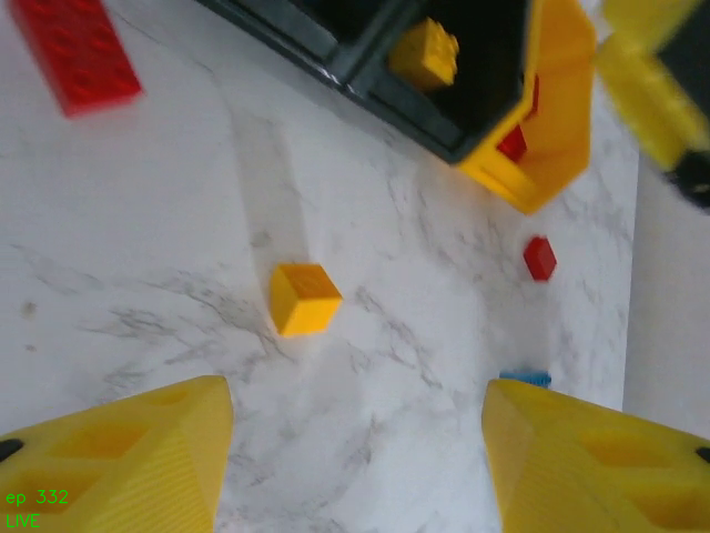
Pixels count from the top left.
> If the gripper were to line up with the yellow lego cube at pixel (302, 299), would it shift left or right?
left
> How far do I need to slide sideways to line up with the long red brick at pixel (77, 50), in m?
left by 0.118 m
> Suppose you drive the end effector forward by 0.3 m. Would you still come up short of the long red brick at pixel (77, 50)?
no
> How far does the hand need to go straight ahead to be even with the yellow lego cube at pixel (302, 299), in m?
around 0.130 m
